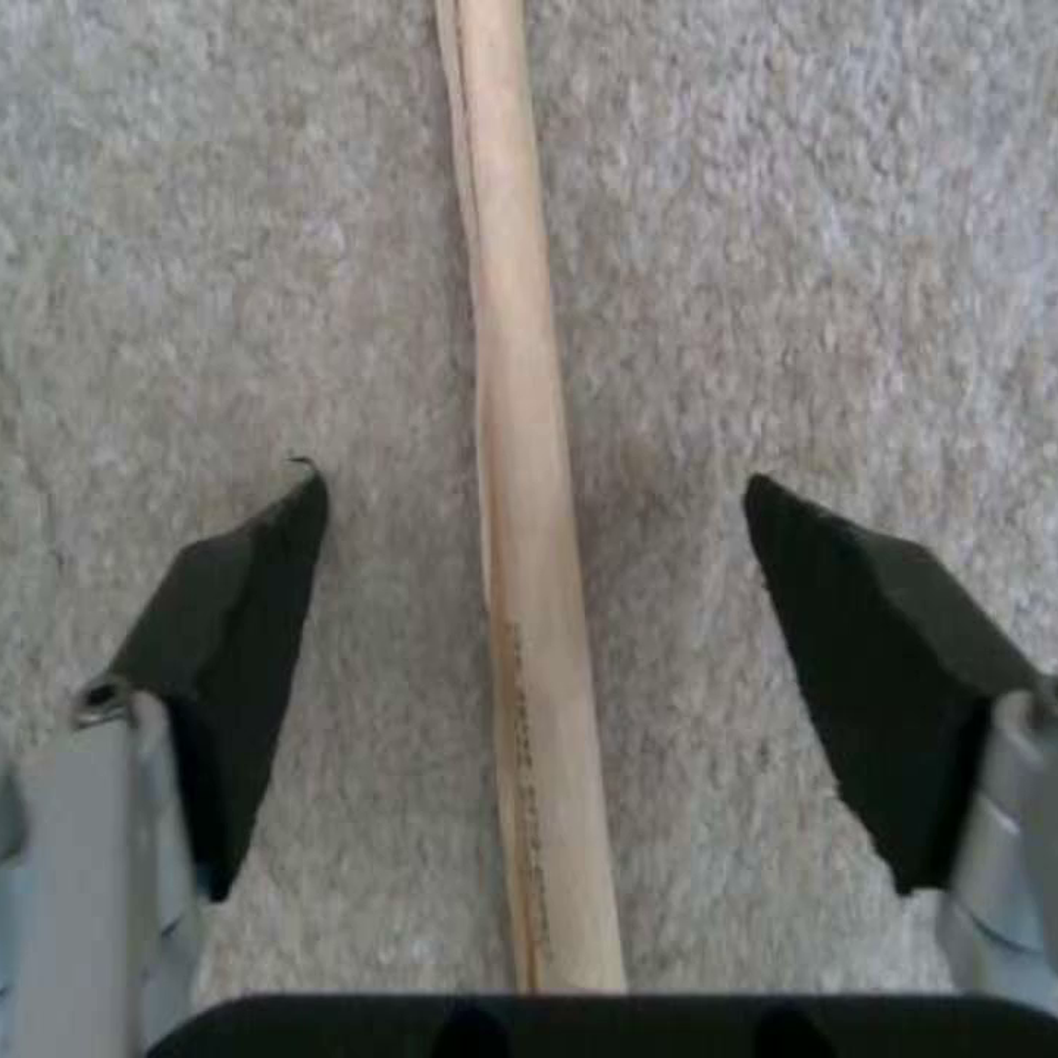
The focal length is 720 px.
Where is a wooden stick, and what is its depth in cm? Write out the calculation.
Position in the image: (545, 714)
Endpoints: (481, 500), (570, 490)
Size in the image = sqrt((570 - 481)^2 + (500 - 490)^2) = 90 px
Physical size: about 1.6 cm
Distance from the camera = focal length * physical size / size in the image = 720 * 1.6 / 90 = 12.8 cm
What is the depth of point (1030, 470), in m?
0.145
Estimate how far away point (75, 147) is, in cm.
12.7
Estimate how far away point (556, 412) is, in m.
0.127
